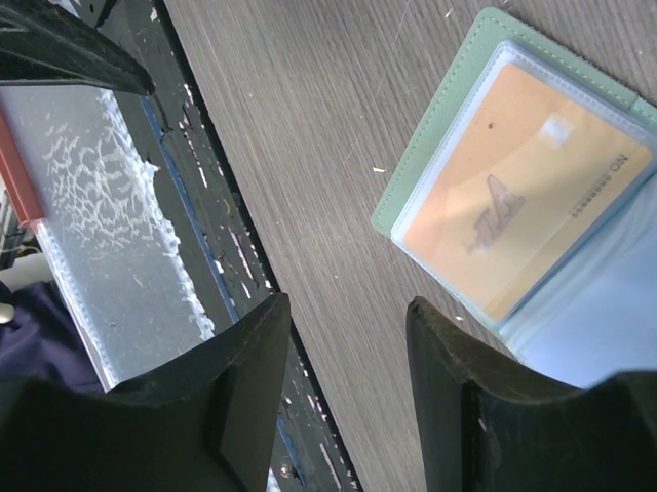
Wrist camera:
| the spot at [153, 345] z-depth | 50 centimeters |
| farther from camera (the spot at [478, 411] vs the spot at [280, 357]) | The spot at [280, 357] |
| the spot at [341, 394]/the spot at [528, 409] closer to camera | The spot at [528, 409] |
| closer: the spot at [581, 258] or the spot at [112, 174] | The spot at [581, 258] |
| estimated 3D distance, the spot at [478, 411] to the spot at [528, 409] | 2 centimeters |
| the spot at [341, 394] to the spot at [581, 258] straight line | 18 centimeters |
